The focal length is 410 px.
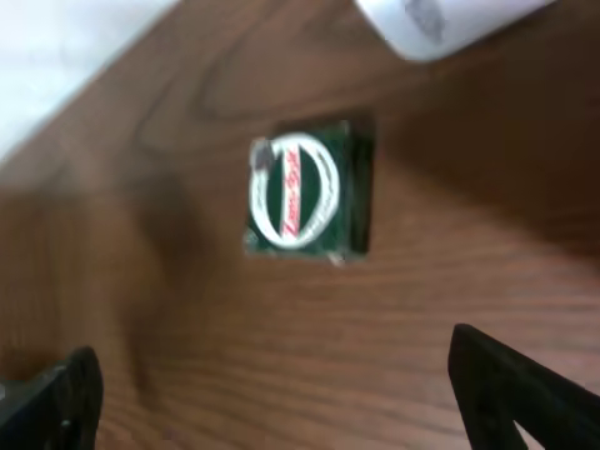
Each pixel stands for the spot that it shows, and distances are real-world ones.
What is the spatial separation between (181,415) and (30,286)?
1.027ft

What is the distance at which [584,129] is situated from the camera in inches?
6.25

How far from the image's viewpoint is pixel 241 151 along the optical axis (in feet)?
0.868

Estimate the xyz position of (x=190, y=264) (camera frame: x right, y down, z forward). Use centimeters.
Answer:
(-7.9, 2.8, 28.5)

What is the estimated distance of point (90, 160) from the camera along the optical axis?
1.300 ft

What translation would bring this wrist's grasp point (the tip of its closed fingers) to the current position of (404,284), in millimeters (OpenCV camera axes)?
(57, -7, 98)

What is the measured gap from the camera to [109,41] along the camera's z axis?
366 millimetres

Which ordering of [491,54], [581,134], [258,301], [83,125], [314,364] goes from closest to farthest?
[581,134] → [491,54] → [314,364] → [258,301] → [83,125]

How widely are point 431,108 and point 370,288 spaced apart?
0.089 meters

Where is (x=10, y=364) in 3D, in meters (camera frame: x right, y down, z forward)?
(-0.367, 0.177, 0.478)

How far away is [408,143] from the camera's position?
0.649 feet

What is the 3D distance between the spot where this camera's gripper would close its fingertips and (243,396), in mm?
167

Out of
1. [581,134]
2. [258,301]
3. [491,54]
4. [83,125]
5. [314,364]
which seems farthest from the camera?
[83,125]

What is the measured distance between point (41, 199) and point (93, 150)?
0.134 metres

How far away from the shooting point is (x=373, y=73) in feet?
0.697

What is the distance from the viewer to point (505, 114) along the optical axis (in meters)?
0.174

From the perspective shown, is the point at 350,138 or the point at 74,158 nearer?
the point at 350,138

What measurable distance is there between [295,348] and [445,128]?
13.6 centimetres

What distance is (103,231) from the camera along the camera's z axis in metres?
0.366

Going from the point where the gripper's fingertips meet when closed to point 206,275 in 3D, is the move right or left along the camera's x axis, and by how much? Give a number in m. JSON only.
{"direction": "left", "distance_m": 0.055}

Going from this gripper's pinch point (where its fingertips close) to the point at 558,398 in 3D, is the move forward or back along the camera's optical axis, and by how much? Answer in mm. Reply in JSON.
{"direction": "back", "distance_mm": 30}

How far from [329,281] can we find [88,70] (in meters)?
0.359

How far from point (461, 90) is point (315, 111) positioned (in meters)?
0.078

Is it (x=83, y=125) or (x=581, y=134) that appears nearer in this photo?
(x=581, y=134)

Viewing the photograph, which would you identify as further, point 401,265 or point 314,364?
point 314,364

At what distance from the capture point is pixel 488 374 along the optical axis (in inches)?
3.01

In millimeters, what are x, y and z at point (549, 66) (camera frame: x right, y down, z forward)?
(97, -62, 167)
